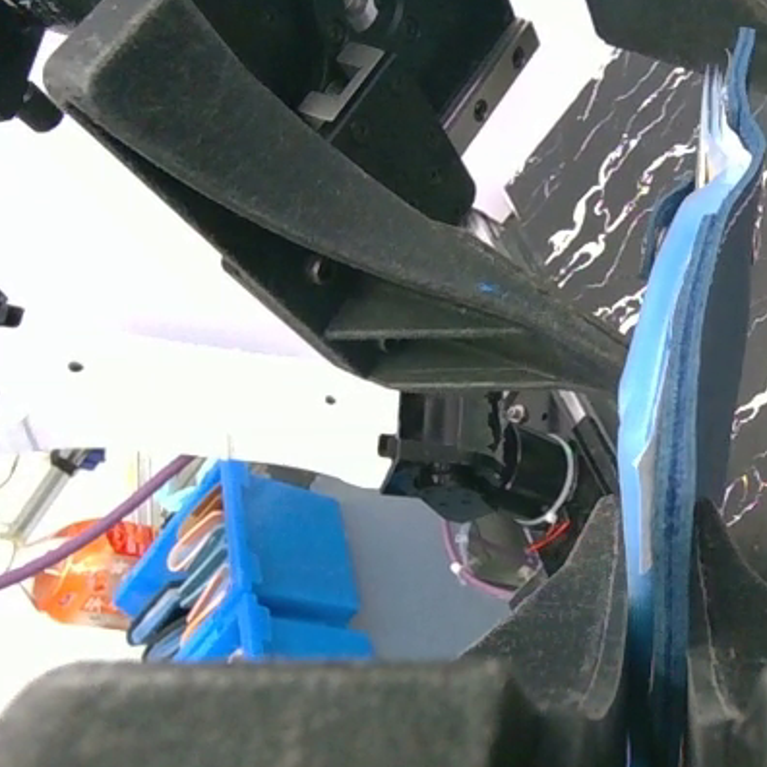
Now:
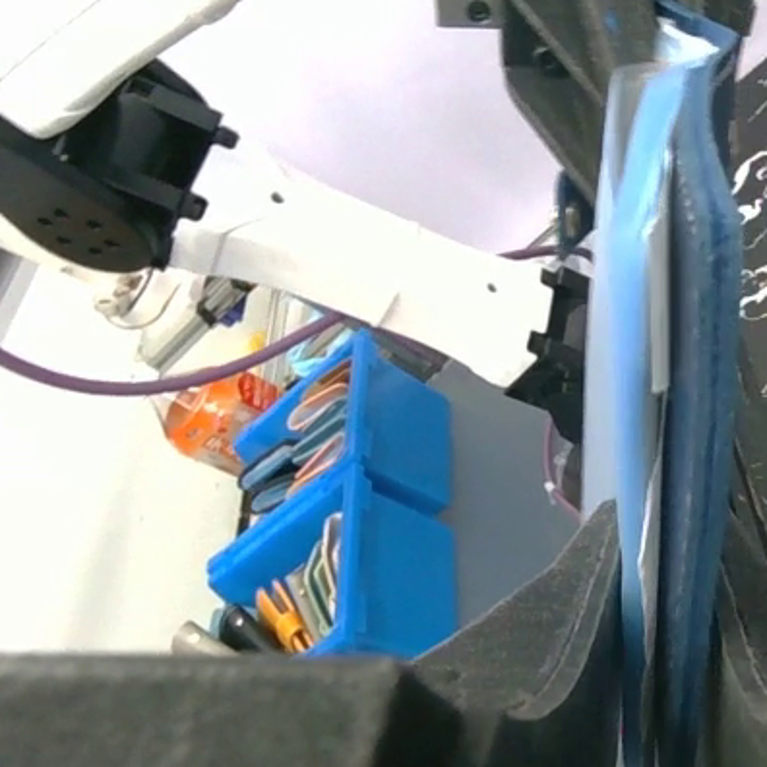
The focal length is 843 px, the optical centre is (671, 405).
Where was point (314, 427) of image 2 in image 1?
[197, 563]
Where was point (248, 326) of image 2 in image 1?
[116, 467]
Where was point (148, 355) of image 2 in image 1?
[6, 521]
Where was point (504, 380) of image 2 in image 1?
[373, 482]
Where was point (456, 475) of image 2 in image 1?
[360, 576]
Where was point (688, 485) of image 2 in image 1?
moved
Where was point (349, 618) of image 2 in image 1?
hidden
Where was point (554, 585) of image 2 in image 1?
on the gripper
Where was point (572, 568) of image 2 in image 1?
on the gripper
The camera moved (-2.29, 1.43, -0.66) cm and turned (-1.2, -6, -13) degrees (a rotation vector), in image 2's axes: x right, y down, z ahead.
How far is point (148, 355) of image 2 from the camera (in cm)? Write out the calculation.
Match in image 1: (6, 521)
Lens distortion: too large to triangulate
Estimated depth ≈ 130.1 cm
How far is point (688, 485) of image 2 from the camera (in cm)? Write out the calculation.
Match in image 1: it moved, so can't triangulate
Estimated depth ≈ 10.0 cm
